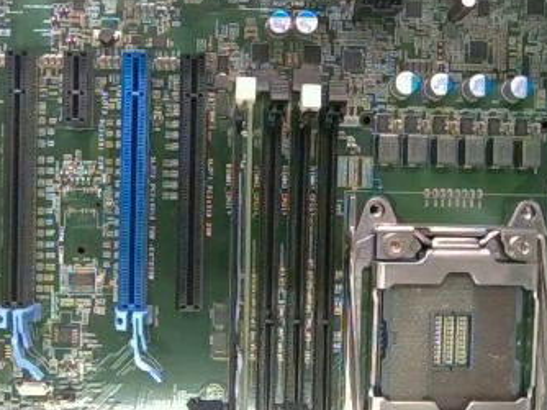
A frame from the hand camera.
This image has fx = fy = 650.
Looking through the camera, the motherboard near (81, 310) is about 9 inches away.
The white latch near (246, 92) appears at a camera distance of 9 inches.
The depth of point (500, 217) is 10 inches.
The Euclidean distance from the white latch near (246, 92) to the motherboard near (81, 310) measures 4 inches.
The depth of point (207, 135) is 9 inches.
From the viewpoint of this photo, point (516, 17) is 10 inches away.
